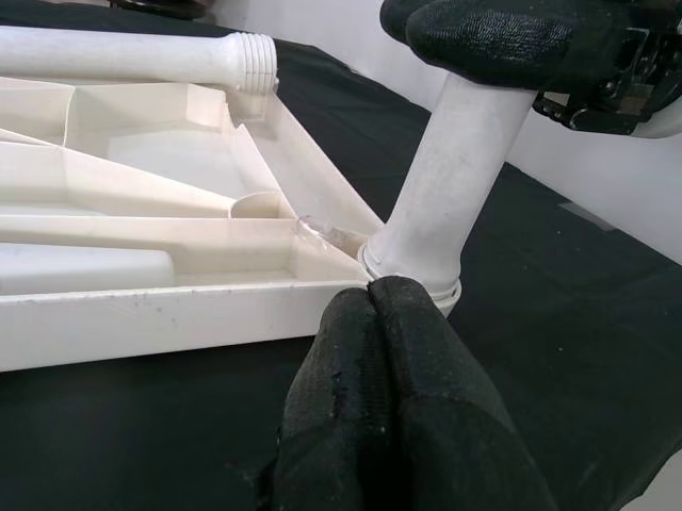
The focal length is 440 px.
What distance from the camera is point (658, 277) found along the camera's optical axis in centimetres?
40.5

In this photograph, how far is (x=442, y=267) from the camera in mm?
217

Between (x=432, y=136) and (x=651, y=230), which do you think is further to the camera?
(x=651, y=230)

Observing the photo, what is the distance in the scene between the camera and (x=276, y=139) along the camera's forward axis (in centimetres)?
40.3

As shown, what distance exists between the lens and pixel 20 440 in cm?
15.0

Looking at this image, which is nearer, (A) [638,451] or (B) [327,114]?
(A) [638,451]

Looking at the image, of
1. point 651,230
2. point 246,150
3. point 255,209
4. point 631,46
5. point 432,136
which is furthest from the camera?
point 651,230

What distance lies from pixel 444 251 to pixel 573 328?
5.65 inches

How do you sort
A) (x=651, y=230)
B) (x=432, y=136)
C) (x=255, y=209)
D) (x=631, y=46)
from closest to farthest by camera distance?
(x=631, y=46)
(x=432, y=136)
(x=255, y=209)
(x=651, y=230)

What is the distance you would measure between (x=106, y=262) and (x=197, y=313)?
4.7cm

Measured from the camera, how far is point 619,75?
0.469 ft

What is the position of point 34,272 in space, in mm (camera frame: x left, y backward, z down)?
(124, -172, 6)

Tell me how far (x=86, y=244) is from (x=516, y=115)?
19.7 centimetres

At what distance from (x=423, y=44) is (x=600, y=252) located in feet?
1.169

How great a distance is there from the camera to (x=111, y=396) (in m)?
0.170

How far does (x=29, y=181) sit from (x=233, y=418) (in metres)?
0.177

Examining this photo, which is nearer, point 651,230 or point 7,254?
point 7,254

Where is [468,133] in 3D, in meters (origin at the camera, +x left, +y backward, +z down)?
(-0.050, -0.174, -0.050)

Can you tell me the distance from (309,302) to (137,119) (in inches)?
9.96

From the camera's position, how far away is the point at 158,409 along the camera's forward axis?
17.2 cm

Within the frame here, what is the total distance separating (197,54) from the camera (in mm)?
382

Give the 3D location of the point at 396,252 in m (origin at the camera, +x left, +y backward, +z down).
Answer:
(-0.026, -0.216, -0.002)

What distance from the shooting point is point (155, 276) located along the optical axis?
7.70 inches
